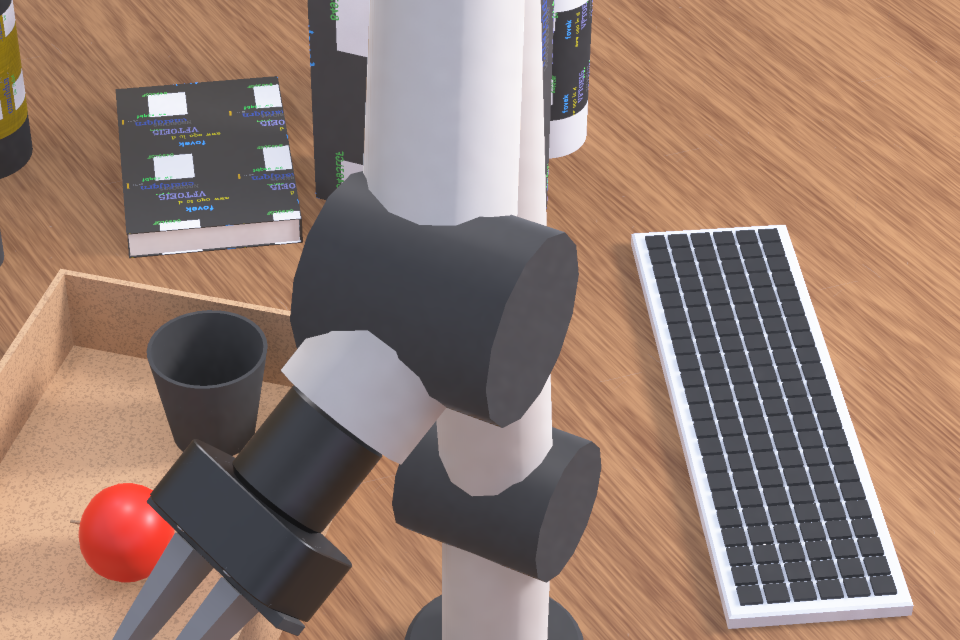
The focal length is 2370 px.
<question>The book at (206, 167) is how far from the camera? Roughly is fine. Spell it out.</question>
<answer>Two hundred one centimetres.</answer>
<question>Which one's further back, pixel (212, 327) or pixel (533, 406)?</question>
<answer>Pixel (212, 327).</answer>
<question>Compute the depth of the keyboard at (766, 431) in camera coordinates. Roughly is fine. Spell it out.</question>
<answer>One hundred seventy-eight centimetres.</answer>
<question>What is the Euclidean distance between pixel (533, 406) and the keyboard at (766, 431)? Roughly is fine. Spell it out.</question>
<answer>Forty-two centimetres.</answer>
